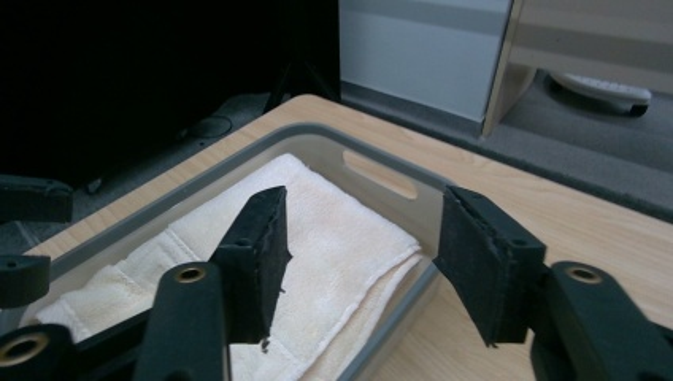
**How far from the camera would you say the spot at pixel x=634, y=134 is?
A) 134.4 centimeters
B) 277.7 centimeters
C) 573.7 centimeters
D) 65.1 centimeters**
A) 134.4 centimeters

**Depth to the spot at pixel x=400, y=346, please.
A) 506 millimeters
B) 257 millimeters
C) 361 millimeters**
B) 257 millimeters

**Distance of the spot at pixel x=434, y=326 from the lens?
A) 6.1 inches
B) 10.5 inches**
B) 10.5 inches

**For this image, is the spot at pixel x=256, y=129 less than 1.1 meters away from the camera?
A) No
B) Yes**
B) Yes

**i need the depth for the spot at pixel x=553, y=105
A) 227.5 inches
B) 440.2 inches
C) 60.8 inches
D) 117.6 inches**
C) 60.8 inches

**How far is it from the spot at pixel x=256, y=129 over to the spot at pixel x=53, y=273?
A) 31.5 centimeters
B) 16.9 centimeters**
A) 31.5 centimeters

